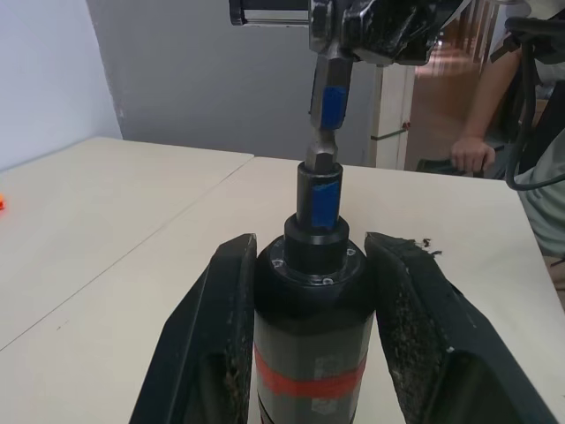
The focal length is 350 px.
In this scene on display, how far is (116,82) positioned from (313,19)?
803 mm

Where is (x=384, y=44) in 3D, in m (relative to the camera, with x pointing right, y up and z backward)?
(0.021, 0.035, -0.071)

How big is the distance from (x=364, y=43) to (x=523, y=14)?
21.0cm

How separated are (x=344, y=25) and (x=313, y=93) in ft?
0.048

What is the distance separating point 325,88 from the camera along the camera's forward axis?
74 millimetres

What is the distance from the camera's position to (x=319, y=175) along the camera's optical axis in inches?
3.00

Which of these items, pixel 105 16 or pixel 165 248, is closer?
pixel 165 248

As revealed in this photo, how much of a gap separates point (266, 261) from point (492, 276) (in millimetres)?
282

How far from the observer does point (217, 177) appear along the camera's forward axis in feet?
1.681

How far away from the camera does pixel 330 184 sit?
77 millimetres

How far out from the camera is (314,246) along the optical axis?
0.256 ft

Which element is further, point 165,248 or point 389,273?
point 165,248

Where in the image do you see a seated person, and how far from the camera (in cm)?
(482, 109), 84.2 cm

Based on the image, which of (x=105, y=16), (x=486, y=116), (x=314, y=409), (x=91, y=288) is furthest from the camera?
(x=486, y=116)

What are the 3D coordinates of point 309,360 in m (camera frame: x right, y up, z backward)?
(0.006, -0.035, -0.084)

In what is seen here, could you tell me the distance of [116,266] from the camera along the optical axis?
0.338 metres

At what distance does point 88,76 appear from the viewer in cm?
71.2

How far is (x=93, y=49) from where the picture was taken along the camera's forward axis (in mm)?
708
